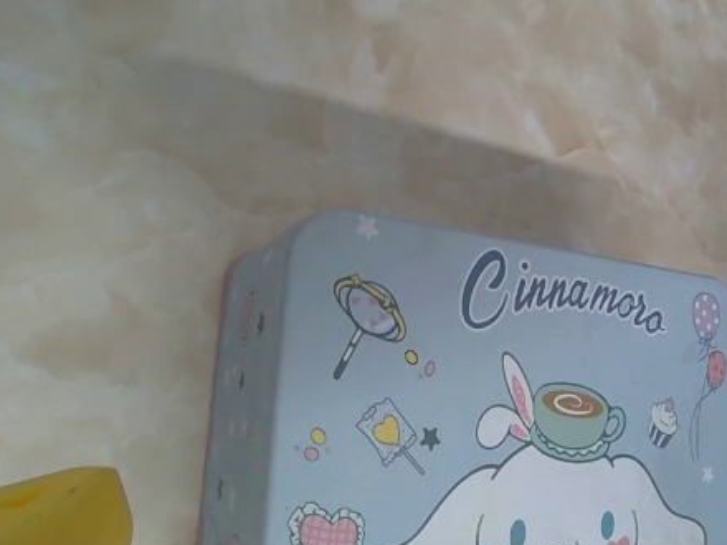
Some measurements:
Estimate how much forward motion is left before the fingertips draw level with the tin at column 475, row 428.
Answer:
0.070 meters
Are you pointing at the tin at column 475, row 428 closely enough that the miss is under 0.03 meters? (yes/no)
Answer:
No
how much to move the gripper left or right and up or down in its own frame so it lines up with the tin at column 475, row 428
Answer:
Right by 0.006 meters, then down by 0.044 meters
